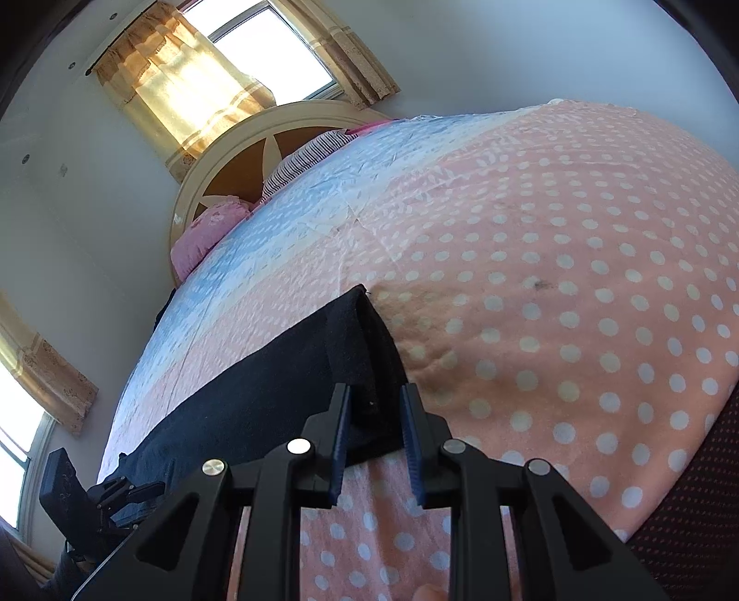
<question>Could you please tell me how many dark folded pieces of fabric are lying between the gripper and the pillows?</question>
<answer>Just one</answer>
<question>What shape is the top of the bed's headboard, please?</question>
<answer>Curved, like an arch</answer>
<question>Report the point-to-point distance between point column 178, row 228 and the cream headboard at pixel column 221, row 184. (Unit: centimetres) Roughly is fine. Return JSON.</question>
<answer>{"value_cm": 48}</answer>
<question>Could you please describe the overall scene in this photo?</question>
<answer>The photo shows a bedroom from a tilted viewpoint, with a large bed covered in a polka-dot sheet that shades from pink to blue. A dark piece of folded fabric lies on the bed, and black gripper jaws reach toward it from the bottom of the view. Pillows, a headboard and bright windows with patterned curtains are in the background.</answer>
